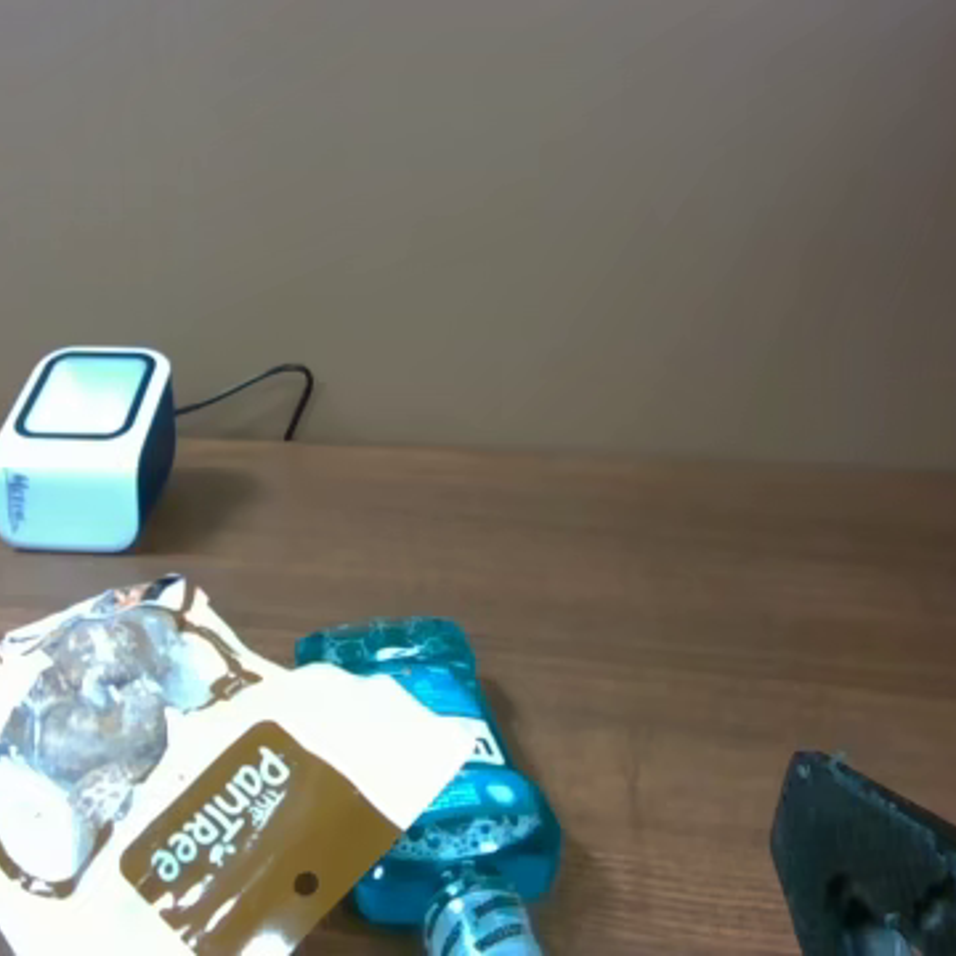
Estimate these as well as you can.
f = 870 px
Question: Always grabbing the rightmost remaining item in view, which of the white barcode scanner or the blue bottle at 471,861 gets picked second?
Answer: the white barcode scanner

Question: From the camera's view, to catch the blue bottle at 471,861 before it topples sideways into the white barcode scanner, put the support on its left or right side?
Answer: left

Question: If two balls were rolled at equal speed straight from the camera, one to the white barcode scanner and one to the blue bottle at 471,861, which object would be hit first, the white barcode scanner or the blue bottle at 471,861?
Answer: the blue bottle

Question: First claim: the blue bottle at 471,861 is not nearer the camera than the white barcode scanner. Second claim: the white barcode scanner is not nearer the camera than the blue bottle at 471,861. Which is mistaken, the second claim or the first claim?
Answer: the first claim

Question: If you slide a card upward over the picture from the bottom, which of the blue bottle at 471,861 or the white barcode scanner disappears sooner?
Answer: the blue bottle

